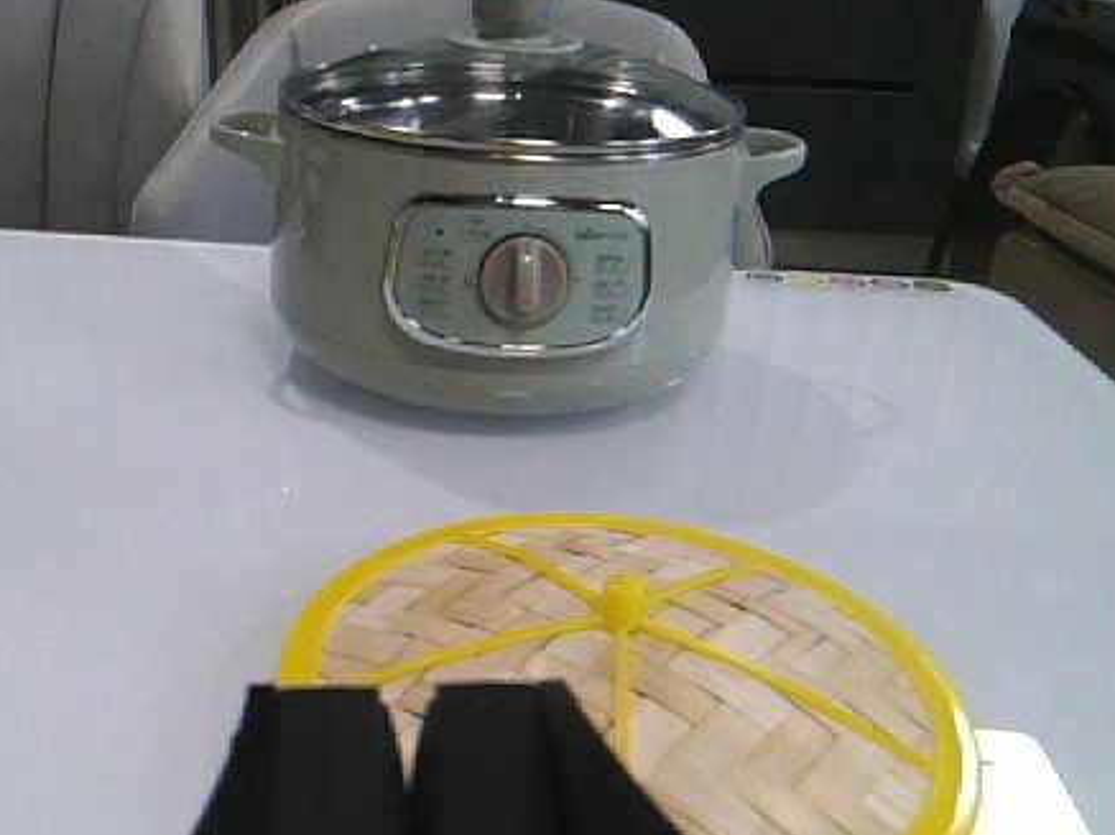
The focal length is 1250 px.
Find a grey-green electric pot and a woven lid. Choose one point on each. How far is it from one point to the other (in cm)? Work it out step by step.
Grey-green electric pot: at (509, 197), depth: about 55.2 cm
Woven lid: at (792, 729), depth: about 36.8 cm
Offset across the image: about 20.1 cm
Depth offset = 55.2 - 36.8 = 18.4 cm
Total distance = sqrt(offset across the image^2 + depth offset^2) = sqrt(20.1^2 + 18.4^2) = 27.3 cm
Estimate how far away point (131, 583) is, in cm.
48.2
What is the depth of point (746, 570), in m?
0.455
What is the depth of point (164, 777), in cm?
38.3
